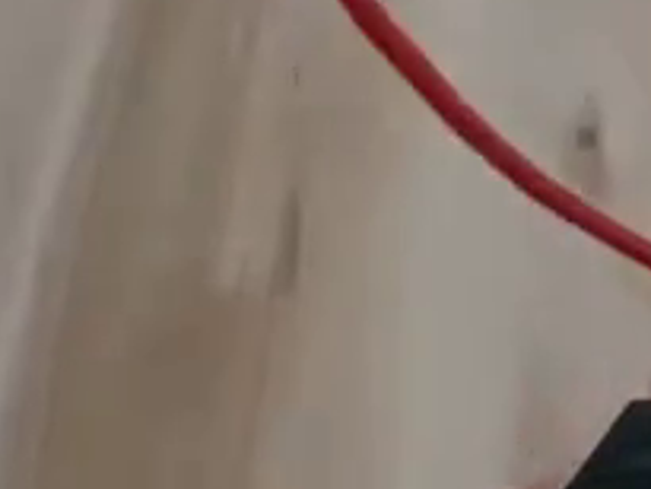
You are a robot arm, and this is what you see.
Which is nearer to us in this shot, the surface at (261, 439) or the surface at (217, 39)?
the surface at (261, 439)
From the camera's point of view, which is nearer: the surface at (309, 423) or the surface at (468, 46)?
the surface at (309, 423)
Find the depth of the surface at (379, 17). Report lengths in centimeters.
27 cm
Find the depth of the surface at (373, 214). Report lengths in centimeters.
25 cm
